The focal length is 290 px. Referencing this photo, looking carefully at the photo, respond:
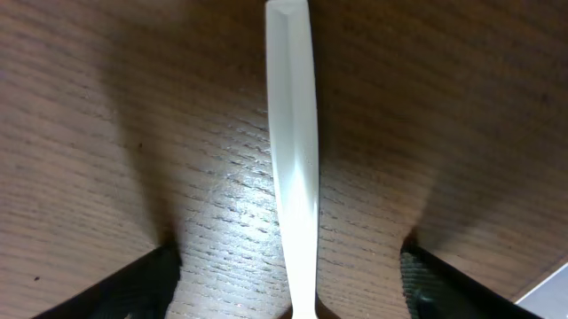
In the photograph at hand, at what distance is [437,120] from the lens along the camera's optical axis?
0.07 m

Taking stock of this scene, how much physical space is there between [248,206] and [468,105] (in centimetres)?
6.4

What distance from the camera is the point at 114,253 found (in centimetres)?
9.5

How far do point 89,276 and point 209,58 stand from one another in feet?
0.30

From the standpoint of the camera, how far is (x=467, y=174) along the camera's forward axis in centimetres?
8.0

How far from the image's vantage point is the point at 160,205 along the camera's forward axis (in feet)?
0.28

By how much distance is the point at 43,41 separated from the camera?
0.06 m

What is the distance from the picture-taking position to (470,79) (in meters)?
0.07

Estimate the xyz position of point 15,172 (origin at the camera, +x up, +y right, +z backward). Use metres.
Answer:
(-0.003, -0.074, -0.078)

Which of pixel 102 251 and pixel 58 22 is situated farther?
pixel 102 251

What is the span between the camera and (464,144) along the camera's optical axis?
0.08 m

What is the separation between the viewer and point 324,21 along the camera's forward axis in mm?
61

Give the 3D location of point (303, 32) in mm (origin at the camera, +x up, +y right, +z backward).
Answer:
(27, 4, -61)

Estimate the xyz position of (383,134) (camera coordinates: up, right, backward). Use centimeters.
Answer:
(0.7, 2.5, -7.4)

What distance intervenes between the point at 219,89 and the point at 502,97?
6.8 cm

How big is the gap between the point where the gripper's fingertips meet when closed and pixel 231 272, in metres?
0.02

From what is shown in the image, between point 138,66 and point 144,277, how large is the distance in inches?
2.09

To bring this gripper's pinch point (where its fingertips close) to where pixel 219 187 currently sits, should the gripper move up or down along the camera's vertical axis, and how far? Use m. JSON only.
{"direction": "up", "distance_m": 0.026}

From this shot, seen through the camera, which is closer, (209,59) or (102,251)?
(209,59)

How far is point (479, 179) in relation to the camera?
81 mm

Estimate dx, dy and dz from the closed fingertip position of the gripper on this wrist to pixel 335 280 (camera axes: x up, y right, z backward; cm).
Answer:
(-0.9, 1.8, -0.7)

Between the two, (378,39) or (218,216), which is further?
(218,216)

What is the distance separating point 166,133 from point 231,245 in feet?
0.14

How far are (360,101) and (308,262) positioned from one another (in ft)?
0.18

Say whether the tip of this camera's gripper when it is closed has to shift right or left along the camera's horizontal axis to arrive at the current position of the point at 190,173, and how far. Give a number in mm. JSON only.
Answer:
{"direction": "left", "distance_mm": 25}
